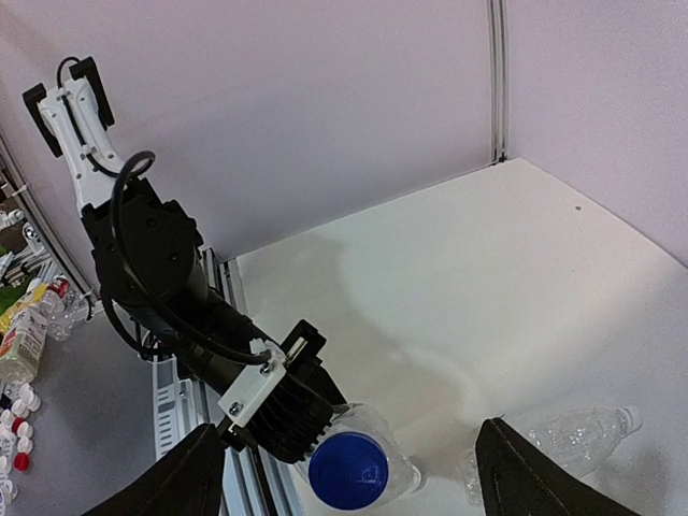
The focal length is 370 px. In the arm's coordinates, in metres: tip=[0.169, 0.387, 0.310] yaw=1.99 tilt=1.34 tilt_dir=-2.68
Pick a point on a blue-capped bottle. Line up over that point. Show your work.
Blue-capped bottle: at (357, 470)
Where the gripper would land: (367, 476)
Offset right in the picture ~ -0.003 m
Offset up in the picture ~ 0.003 m
Picture right, in the arm's axes = (cos(yaw), sin(yaw)) = (cos(1.99), sin(1.99)) = (-0.407, 0.913)
Picture up, in the arm's axes = (-sin(yaw), cos(yaw)) = (-0.913, -0.407)
Move = offset right * picture right + offset up * picture up = -0.003 * (-0.407, 0.913) + 0.003 * (-0.913, -0.407) = (-0.002, -0.004) m
New position = tip + move = (0.169, 0.387) + (-0.002, -0.004) = (0.167, 0.383) m
Length of the move = sqrt((-0.002)**2 + (-0.004)**2) = 0.004 m
Lined up before moving (within 0.02 m)? 0.004 < 0.02, so yes
